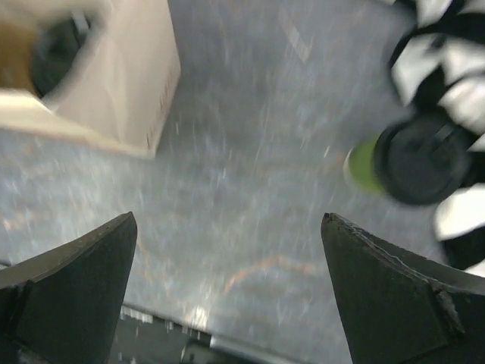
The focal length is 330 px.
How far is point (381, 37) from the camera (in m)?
0.42
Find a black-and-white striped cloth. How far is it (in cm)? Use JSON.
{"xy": [473, 61], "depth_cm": 37.4}
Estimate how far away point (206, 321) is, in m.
0.41
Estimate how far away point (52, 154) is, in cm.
39.4
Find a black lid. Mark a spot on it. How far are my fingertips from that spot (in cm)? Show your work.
Where the fingertips would meet: pixel (228, 220), depth ~ 15.0 cm
Black lid: pixel (421, 157), depth ~ 30.8 cm
Forward = object depth - fingertip depth = 30.8 - 15.0 = 15.8 cm
Right of the fingertips ~ 18.1 cm
Down from the fingertips ~ -4.1 cm
Distance = sqrt(forward**2 + right**2 + down**2) = sqrt(15.8**2 + 18.1**2 + (-4.1)**2) = 24.4 cm
